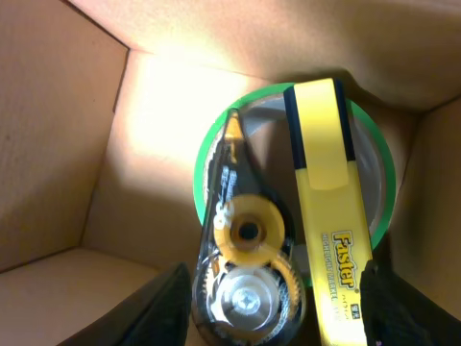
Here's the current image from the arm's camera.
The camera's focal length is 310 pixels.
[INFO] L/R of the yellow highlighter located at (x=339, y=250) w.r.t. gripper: right
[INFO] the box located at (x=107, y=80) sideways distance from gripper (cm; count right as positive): -9.8
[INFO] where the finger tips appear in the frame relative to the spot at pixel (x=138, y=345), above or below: above
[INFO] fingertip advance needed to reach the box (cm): 11.4
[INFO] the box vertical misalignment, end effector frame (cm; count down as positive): -4.5
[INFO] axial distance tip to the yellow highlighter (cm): 2.4
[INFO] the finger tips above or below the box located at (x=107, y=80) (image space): below
